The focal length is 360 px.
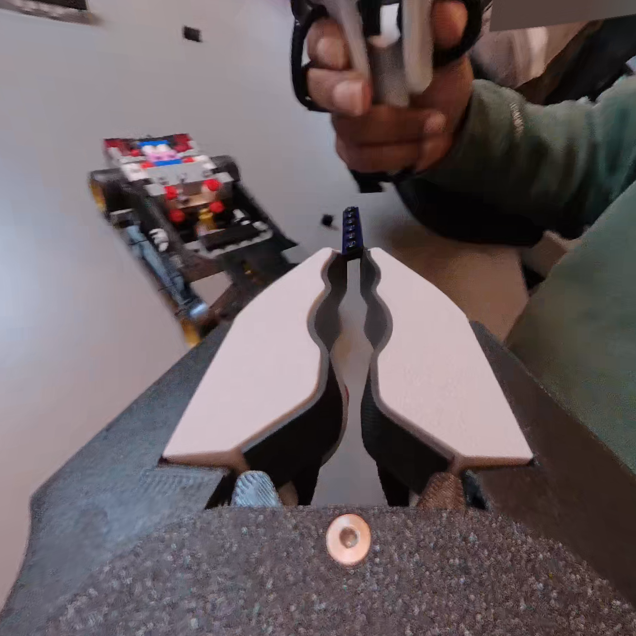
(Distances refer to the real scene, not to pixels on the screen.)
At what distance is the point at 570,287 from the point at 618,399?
9.0 cm

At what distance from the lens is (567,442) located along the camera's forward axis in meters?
0.064

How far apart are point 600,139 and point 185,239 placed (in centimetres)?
34.0

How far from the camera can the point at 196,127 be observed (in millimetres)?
278

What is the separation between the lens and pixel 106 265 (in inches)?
7.67

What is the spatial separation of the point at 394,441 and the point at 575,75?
113.0 centimetres

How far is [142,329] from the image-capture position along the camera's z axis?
7.21 inches

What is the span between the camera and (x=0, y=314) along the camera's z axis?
0.551ft

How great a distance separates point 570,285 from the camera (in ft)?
0.780

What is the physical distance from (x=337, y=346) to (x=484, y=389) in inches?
5.52

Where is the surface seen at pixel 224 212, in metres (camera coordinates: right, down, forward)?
(-0.055, -0.066, 0.224)

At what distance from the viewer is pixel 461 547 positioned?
49mm

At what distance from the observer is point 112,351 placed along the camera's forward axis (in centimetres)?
17.4

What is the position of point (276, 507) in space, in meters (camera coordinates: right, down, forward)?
(-0.006, 0.028, 0.059)

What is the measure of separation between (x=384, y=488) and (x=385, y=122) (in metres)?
0.186

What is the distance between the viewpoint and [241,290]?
0.569ft

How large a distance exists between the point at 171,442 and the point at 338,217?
0.781 ft

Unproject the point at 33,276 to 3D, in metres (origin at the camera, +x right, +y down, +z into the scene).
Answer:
(-0.128, -0.020, 0.181)
